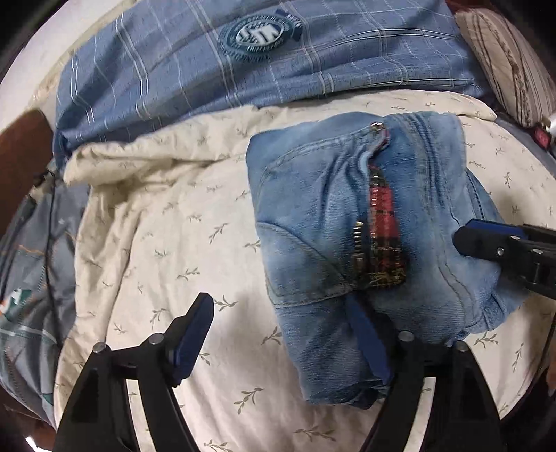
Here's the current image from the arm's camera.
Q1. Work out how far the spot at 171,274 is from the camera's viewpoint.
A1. approximately 19.0 centimeters

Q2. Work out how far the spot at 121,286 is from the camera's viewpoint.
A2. approximately 20.9 centimeters

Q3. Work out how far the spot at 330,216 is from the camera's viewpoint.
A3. approximately 11.2 centimeters

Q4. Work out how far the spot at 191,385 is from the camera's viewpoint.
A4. approximately 12.5 centimeters

